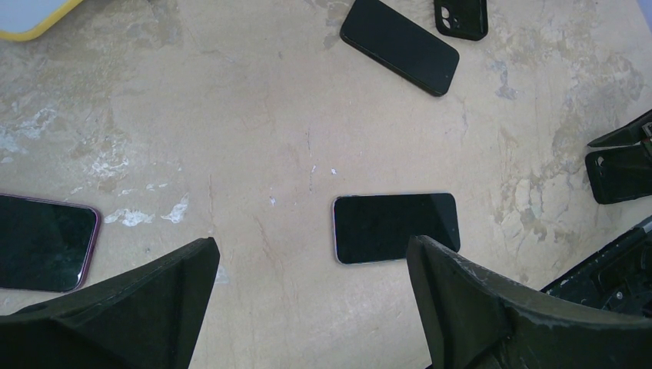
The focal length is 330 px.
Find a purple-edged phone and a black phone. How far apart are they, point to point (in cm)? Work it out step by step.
Purple-edged phone: at (48, 228), depth ≈ 26.3 cm
Black phone: at (377, 221), depth ≈ 34.7 cm
Offset in the image plane ≈ 27.6 cm
Depth offset = 34.7 - 26.3 = 8.4 cm
Distance = sqrt(offset in the image plane^2 + depth offset^2) = sqrt(27.6^2 + 8.4^2) = 28.8 cm
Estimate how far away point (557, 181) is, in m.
0.44
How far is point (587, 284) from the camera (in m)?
0.42
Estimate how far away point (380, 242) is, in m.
0.34
